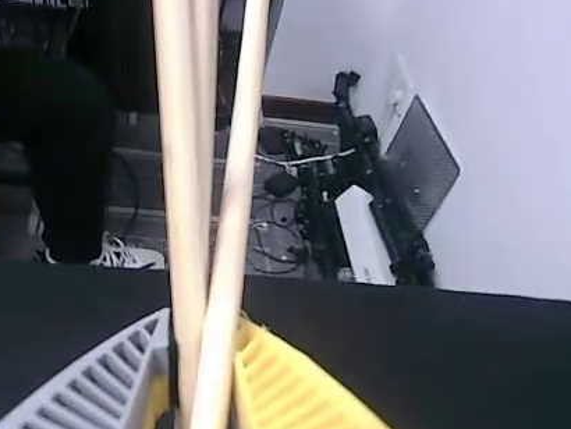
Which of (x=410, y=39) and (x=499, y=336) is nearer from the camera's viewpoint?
(x=499, y=336)

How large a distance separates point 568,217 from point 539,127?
0.172 metres

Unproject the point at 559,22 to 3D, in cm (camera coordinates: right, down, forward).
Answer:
(44.9, -31.7, 110.6)

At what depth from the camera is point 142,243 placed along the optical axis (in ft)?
4.814

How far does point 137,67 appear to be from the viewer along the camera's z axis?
165.5cm

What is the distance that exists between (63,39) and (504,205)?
1.170m

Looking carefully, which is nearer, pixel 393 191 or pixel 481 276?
pixel 481 276

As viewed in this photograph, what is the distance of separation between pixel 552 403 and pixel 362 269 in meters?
0.963

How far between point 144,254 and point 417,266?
0.615 metres

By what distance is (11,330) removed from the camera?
1.456 feet

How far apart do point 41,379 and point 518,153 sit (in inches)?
38.58

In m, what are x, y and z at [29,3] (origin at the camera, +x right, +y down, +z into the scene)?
(-0.702, -0.582, 1.681)

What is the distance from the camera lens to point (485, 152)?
1.271 m

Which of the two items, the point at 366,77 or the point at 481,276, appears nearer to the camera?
the point at 481,276

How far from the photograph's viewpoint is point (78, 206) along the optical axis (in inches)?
45.10

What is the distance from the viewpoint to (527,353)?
55.8cm

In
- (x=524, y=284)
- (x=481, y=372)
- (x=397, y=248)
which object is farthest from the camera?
(x=397, y=248)

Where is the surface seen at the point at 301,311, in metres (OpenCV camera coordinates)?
(0.013, 0.081, 0.531)

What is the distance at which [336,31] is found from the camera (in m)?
1.748

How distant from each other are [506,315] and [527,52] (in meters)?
0.739

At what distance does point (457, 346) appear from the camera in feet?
1.789

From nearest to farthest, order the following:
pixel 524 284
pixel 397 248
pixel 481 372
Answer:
pixel 481 372 < pixel 524 284 < pixel 397 248

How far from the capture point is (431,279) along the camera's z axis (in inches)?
56.77
